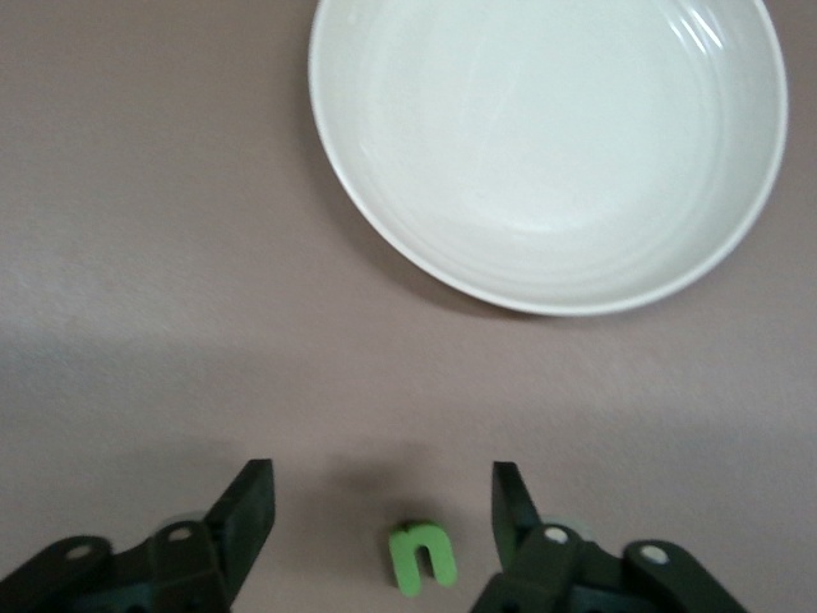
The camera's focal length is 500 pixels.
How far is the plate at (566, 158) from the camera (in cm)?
20.0
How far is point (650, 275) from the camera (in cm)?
19.8
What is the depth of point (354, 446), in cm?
19.9
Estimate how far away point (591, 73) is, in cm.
22.6
